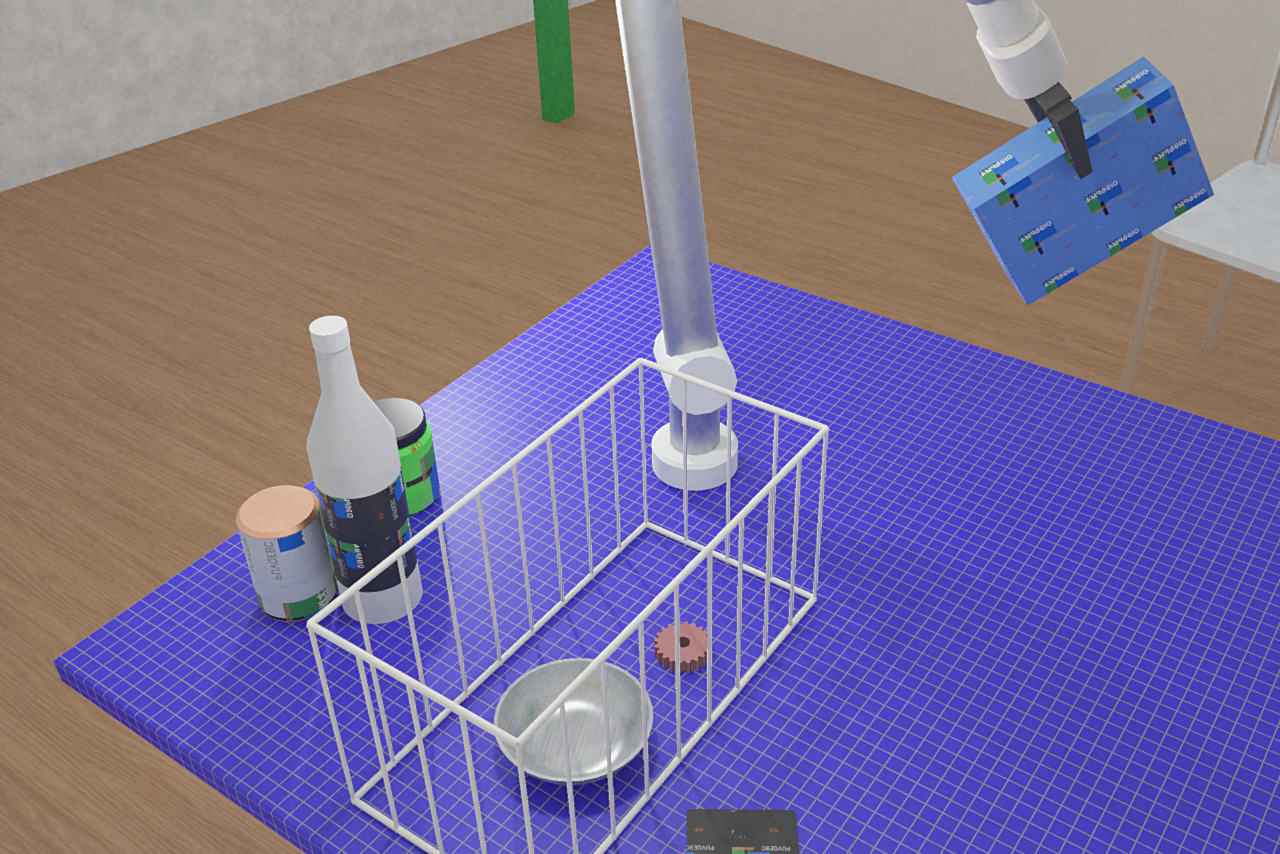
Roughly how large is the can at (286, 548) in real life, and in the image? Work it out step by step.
True size ≈ 12.6 cm
Edge pixels: (271, 487), (304, 619)
Size in the image = √((304 - 271)² + (619 - 487)²) = 136 px
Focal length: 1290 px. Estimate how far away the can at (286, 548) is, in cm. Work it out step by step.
Depth = focal length × true size / size in the image = 1290 × 12.6 / 136 = 119.5 cm
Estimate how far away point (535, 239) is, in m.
3.45
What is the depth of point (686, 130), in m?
1.12
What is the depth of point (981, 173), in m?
1.25
